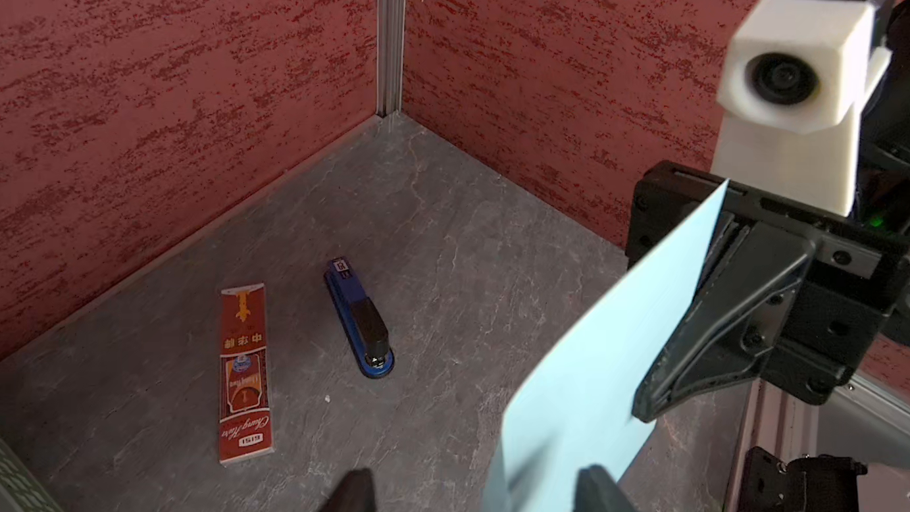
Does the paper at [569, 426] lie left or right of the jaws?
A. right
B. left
A
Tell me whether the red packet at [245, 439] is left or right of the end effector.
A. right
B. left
B
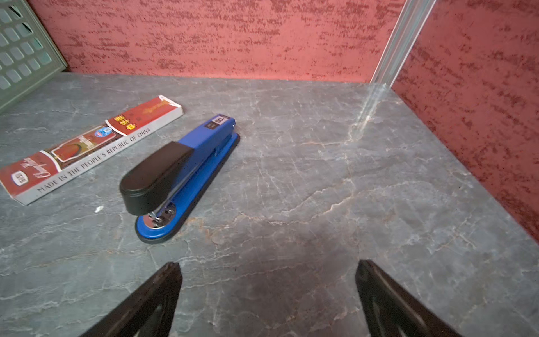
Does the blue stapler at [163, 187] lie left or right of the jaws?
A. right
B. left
B
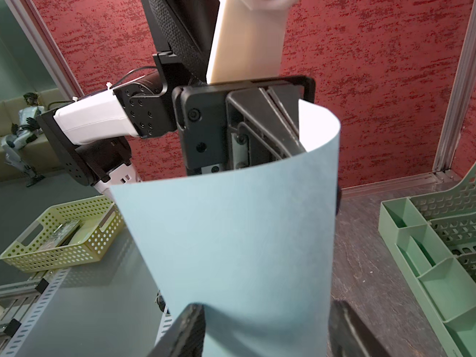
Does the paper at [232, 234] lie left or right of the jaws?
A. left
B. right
A
